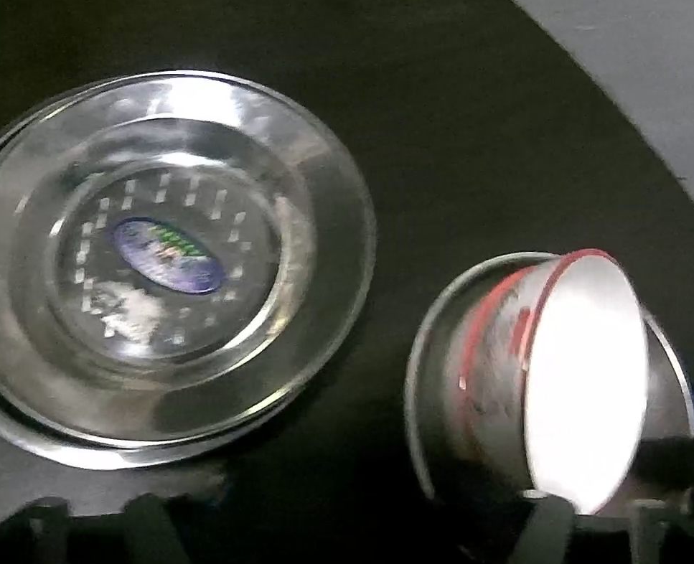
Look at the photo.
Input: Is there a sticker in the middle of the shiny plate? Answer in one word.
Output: Yes
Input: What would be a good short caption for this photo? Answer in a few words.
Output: Metal plates and a red-rimmed cup
Input: Compare the depth of the surface at x=502, y=142 and the surface at x=84, y=420; which is closer to the camera?
Output: The surface at x=84, y=420
Input: For this image, determine the depth of the oval blue sticker at x=169, y=256.
Output: 20.3 centimeters
Input: Please report the distance between the lens and the surface at x=352, y=11.
Output: 32.3 centimeters
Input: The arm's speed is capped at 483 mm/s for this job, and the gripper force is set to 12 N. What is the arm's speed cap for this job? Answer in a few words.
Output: 483 mm/s
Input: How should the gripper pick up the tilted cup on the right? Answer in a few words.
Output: Gently, by its rim
Input: I'm wondering how far the oval blue sticker at x=169, y=256 is from the surface at x=164, y=400.
Output: 6.0 centimeters
